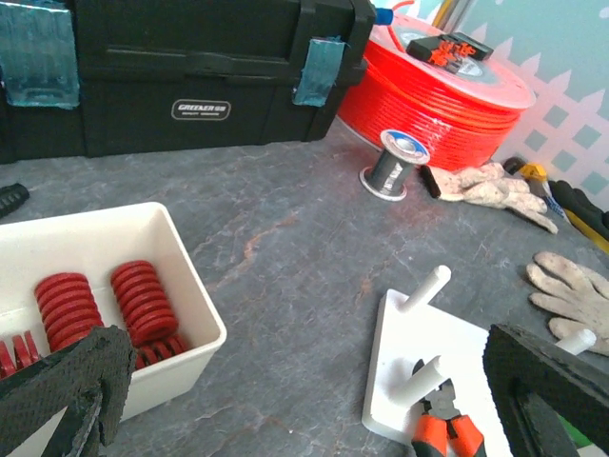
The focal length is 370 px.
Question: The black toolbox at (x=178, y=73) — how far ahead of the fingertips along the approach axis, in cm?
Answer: ~28.0 cm

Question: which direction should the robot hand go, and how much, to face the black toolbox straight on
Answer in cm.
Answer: 12.0 cm left, then 5.8 cm up

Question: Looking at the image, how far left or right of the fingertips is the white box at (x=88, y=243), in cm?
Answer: 14.4 cm left

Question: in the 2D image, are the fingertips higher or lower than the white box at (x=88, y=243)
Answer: lower

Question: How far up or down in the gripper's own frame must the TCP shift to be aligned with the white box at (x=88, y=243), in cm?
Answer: 3.6 cm down

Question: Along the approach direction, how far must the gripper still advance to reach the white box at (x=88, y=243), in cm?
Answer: ~13.6 cm

